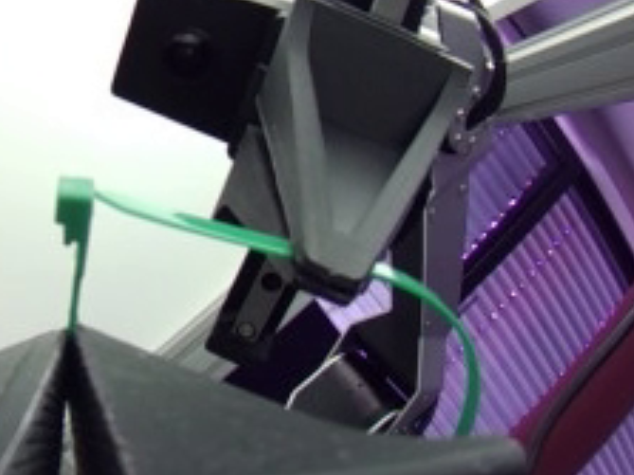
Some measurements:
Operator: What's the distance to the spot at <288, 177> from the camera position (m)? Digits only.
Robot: 0.123
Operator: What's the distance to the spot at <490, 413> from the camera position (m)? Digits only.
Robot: 2.767
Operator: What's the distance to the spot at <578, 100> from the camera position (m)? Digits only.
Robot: 0.619
